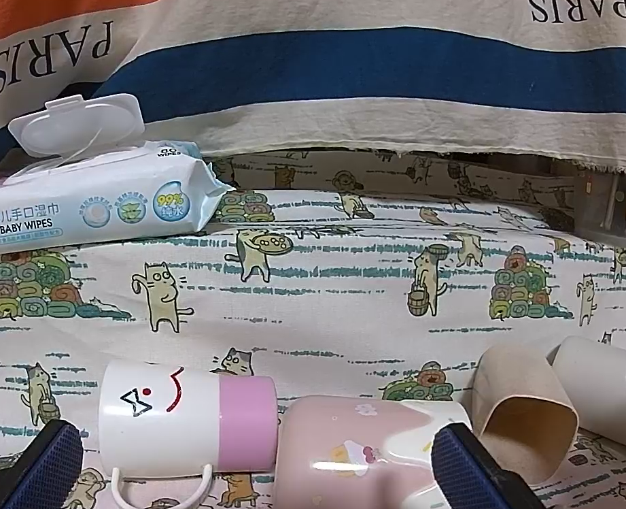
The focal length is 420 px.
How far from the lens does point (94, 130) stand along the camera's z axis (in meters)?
0.271

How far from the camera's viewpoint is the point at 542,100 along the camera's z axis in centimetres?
35.3

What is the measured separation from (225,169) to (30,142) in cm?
19.6

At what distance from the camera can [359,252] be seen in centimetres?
29.8

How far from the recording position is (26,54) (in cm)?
22.8

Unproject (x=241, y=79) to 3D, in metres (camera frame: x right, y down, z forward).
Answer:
(-0.055, -0.148, 0.326)

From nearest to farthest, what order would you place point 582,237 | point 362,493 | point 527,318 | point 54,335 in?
point 362,493 → point 54,335 → point 527,318 → point 582,237

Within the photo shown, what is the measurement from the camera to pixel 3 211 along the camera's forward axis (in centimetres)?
21.7

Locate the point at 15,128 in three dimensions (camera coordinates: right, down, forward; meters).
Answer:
(-0.215, -0.102, 0.245)

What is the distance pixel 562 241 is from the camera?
35.1cm

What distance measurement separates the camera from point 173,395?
0.219 metres

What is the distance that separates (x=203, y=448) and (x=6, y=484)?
168 mm

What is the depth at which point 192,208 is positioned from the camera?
0.868 feet

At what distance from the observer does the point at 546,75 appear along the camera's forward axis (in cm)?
34.5

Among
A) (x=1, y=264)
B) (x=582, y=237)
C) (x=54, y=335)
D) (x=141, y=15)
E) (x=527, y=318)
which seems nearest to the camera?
(x=1, y=264)

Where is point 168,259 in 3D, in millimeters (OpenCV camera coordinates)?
(-96, 2, 267)

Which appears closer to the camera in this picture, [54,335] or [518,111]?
[54,335]

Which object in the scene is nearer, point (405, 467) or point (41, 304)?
point (405, 467)

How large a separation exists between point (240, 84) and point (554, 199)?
1.439 ft

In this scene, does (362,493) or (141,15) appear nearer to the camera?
(362,493)

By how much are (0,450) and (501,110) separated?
1.694ft

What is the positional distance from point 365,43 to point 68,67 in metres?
0.242

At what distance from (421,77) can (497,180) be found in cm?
22.6
